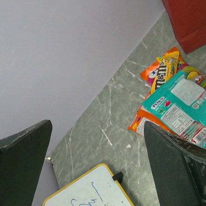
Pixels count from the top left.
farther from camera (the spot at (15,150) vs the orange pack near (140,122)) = orange pack near (140,122)
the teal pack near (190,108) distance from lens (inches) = 15.4
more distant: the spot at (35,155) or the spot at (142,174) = spot at (142,174)
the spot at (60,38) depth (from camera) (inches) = 20.7
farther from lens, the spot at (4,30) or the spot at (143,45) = spot at (143,45)
